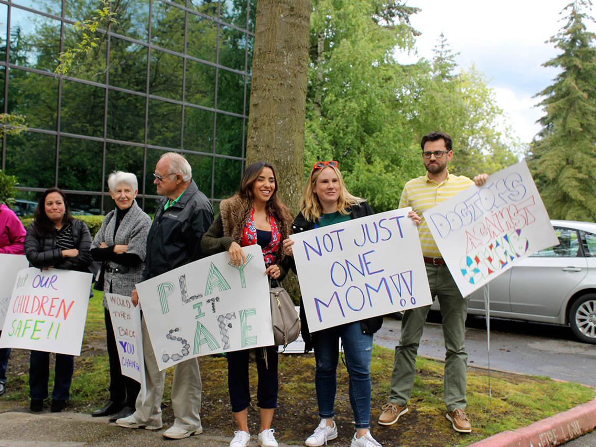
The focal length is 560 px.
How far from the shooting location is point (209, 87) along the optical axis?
1985 cm

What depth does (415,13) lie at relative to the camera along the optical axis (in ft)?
117

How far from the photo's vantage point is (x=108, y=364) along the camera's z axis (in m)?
5.76

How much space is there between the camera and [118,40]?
1694cm

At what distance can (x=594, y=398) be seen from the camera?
189 inches

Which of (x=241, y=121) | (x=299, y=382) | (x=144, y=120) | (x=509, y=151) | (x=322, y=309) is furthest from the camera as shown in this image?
(x=509, y=151)

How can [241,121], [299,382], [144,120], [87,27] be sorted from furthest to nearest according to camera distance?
[241,121]
[144,120]
[87,27]
[299,382]

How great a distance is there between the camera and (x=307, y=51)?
577 centimetres

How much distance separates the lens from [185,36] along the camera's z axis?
737 inches

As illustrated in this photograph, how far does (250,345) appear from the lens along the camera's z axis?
3588 millimetres

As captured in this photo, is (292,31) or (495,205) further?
(292,31)

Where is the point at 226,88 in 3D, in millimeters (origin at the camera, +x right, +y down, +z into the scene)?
(-2628, -4947, 20401)

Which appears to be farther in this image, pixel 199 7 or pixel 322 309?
pixel 199 7

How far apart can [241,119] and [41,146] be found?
778 centimetres

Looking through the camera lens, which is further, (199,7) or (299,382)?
(199,7)

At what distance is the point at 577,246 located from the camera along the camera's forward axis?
8.11 metres

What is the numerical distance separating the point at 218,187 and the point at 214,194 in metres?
0.35

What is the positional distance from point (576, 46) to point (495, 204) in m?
36.1

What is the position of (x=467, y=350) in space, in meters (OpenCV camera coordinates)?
(2.24, 1.68, 7.42)

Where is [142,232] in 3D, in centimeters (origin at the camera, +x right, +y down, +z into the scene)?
(-119, 7, 427)

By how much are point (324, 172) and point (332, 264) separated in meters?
0.62

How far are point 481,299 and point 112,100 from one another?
42.6ft

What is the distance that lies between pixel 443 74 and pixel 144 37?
15.0m
